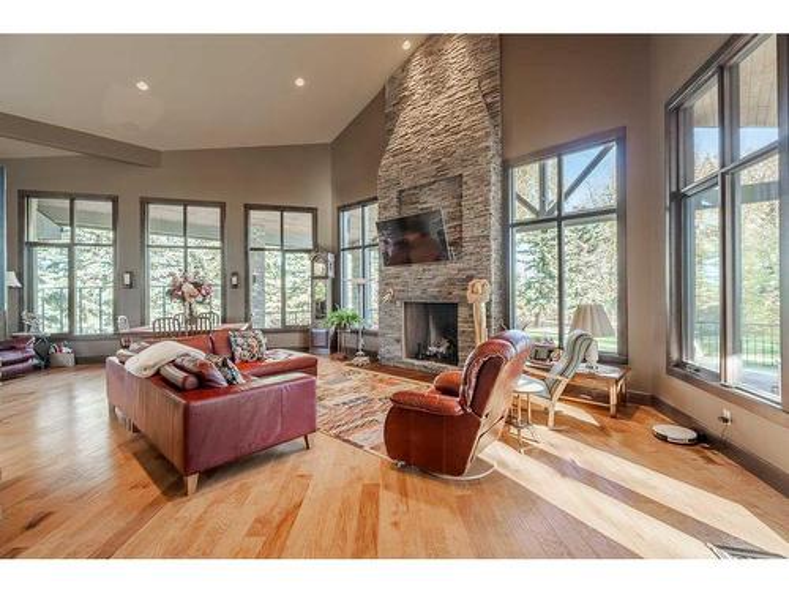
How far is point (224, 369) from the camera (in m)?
2.849
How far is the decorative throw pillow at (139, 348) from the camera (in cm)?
389.1
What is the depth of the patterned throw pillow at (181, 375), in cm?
261.5
